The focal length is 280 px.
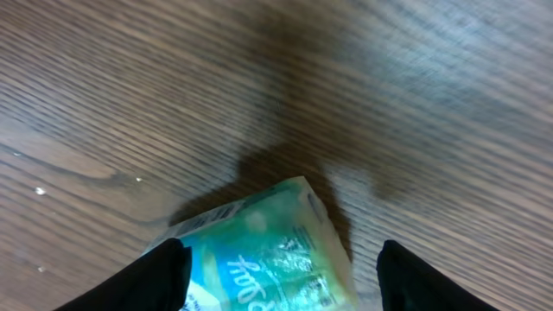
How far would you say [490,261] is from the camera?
0.113m

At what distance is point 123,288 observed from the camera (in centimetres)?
6.5

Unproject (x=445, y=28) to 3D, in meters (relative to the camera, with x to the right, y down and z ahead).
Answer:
(0.057, -0.044, 0.095)

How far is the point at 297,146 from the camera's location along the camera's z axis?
115 mm

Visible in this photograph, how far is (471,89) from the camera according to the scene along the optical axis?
3.86 inches

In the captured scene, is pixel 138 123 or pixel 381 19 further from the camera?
pixel 138 123

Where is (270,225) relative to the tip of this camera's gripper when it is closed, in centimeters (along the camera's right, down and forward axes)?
(-0.2, -1.0, 0.2)

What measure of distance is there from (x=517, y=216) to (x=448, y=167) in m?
0.033

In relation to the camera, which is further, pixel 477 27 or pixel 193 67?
pixel 193 67

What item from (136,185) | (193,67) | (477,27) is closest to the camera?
(477,27)

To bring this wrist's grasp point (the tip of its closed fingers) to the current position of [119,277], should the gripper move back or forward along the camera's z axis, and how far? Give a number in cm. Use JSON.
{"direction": "back", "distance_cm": 2.7}

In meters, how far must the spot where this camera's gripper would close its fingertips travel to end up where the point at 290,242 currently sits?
0.007

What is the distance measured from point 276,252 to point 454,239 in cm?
7.5

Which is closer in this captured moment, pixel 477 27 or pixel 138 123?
pixel 477 27

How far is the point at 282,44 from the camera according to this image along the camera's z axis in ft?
0.347

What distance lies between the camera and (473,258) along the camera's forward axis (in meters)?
0.114

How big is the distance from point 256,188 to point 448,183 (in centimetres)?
7.7

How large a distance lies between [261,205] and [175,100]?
5.9cm

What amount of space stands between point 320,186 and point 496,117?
68 mm

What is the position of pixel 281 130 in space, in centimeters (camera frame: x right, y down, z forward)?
(0.2, -1.1, 11.4)

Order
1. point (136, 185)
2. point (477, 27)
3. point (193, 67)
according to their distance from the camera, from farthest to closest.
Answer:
1. point (136, 185)
2. point (193, 67)
3. point (477, 27)

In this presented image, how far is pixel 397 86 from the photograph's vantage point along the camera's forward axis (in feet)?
0.336

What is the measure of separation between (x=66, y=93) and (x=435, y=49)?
0.515 ft

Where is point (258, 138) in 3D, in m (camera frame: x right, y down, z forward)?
(-0.008, -0.007, 0.117)

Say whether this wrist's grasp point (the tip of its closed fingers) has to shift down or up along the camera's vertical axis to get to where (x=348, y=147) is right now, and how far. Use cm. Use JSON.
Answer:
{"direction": "up", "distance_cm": 3.7}

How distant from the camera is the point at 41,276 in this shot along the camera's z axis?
0.544ft

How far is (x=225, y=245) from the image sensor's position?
0.319 ft
